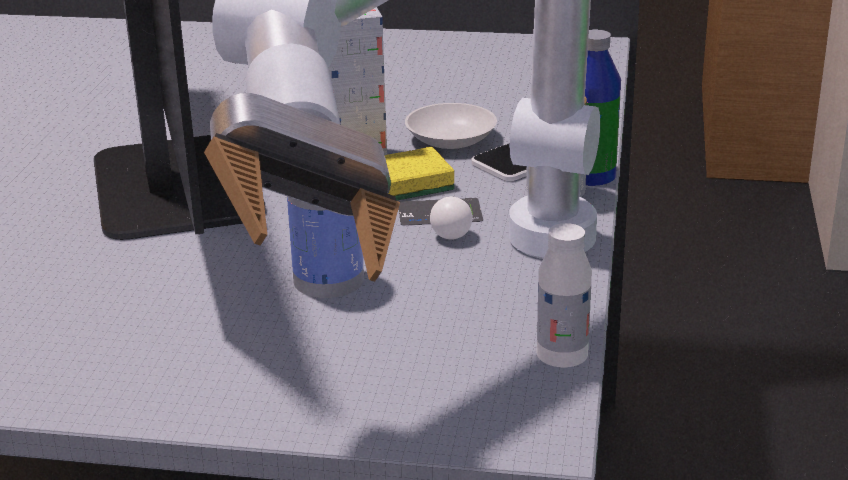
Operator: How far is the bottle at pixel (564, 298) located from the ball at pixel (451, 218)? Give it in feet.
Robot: Approx. 0.8ft.
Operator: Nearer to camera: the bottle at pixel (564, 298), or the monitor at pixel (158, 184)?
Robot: The bottle.
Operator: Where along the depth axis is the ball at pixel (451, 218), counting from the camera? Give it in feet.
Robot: Approx. 4.3ft.
